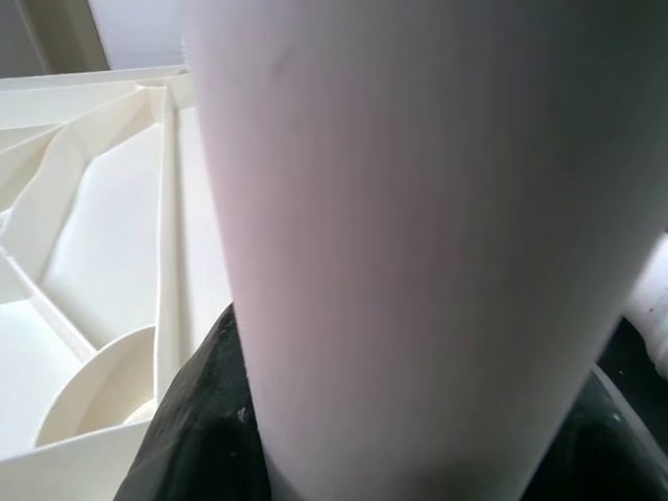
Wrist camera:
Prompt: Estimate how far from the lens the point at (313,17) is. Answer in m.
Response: 0.044

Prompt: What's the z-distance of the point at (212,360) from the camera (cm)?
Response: 6.6

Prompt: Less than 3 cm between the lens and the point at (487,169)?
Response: no

